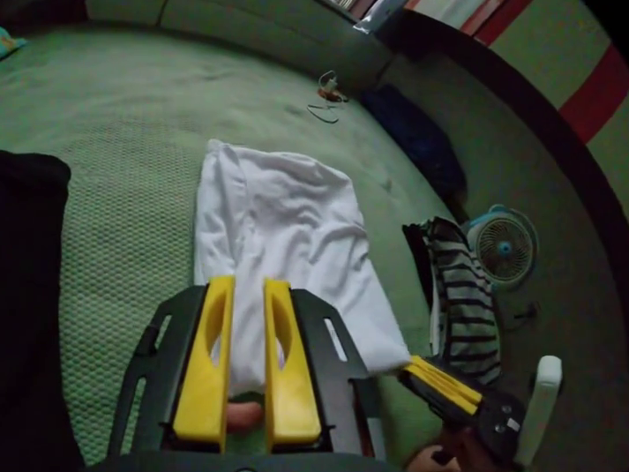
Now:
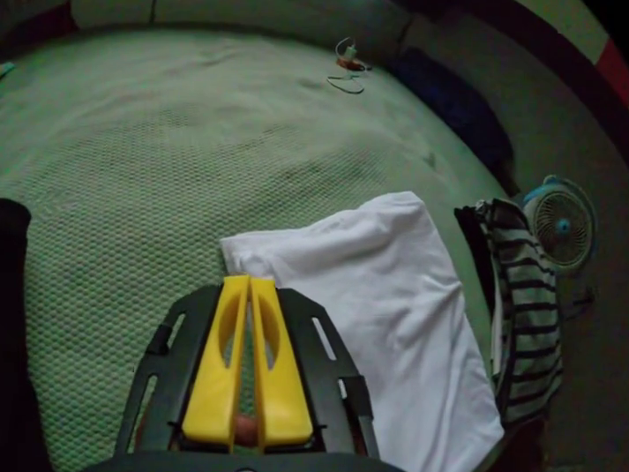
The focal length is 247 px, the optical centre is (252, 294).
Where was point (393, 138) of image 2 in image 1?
[357, 165]
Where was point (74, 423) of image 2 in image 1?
[90, 358]
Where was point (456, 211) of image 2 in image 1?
[404, 227]
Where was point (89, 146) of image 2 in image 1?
[110, 132]
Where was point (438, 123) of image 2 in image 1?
[399, 155]
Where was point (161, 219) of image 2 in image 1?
[175, 202]
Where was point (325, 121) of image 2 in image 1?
[303, 144]
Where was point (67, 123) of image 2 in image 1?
[87, 108]
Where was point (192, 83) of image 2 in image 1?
[196, 94]
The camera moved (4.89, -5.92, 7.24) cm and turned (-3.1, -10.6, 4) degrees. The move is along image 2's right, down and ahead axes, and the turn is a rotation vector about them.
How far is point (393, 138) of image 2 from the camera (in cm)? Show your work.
In image 1: (357, 165)
Lens distortion: too large to triangulate
Estimated depth ≈ 52.7 cm
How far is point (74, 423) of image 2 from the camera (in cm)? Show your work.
In image 1: (90, 358)
Lens distortion: too large to triangulate
Estimated depth ≈ 18.3 cm
